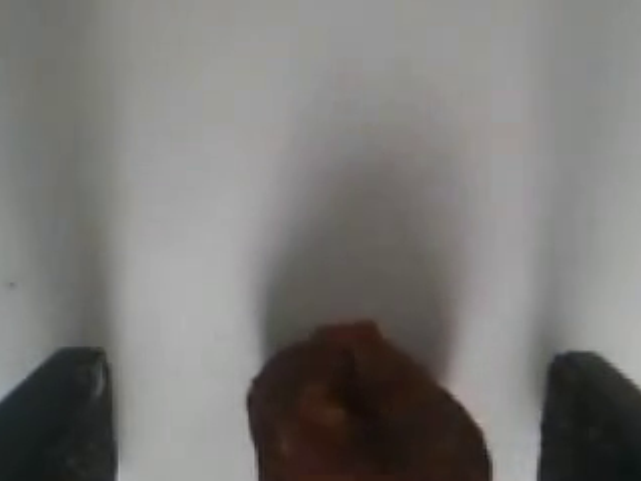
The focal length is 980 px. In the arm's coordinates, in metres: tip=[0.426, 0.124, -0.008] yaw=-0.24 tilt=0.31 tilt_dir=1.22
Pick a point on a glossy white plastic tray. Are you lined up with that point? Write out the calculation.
Glossy white plastic tray: pixel (291, 7)
Going straight down, the gripper lands at: (323, 409)
Offset right in the picture ≈ -0.005 m
Offset up in the picture ≈ 0.049 m
Picture right, in the arm's axes = (cos(yaw), sin(yaw)) = (cos(-0.24), sin(-0.24)) = (0.971, -0.238)
Picture up, in the arm's axes = (-sin(yaw), cos(yaw)) = (0.238, 0.971)
Move = offset right × picture right + offset up × picture up = -0.005 × (0.971, -0.238) + 0.049 × (0.238, 0.971) = (0.007, 0.049) m
Target = tip + move = (0.426, 0.124) + (0.007, 0.049) = (0.433, 0.173) m
Distance to move = √(0.007² + 0.049²) = 0.049 m
Lined up (within 0.02 m)? 0.049 ≥ 0.02, so no
